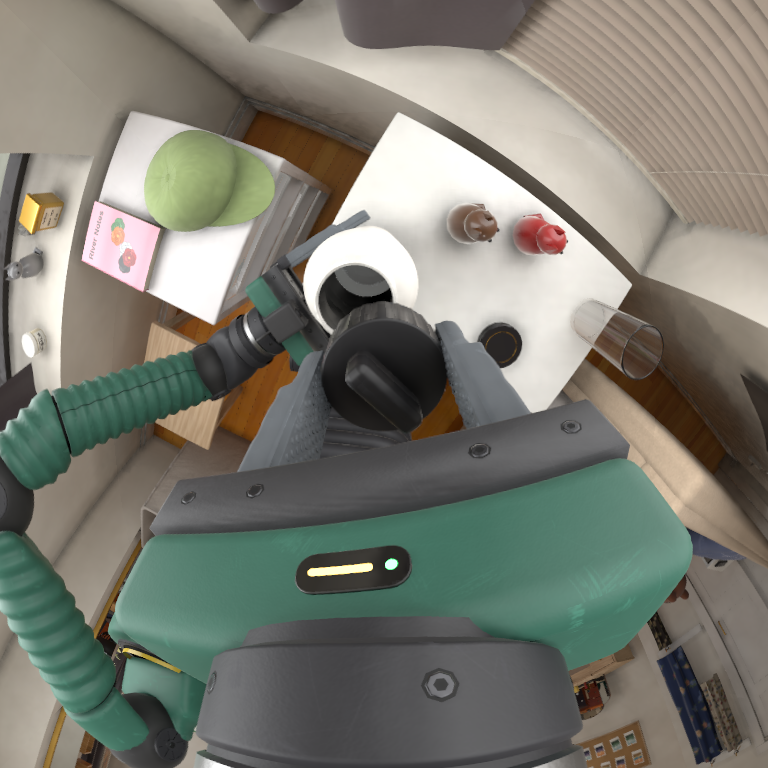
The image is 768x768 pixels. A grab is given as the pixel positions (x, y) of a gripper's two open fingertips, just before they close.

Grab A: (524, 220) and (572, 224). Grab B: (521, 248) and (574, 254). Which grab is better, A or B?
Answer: B

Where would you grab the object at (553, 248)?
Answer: [[547, 261], [552, 216]]

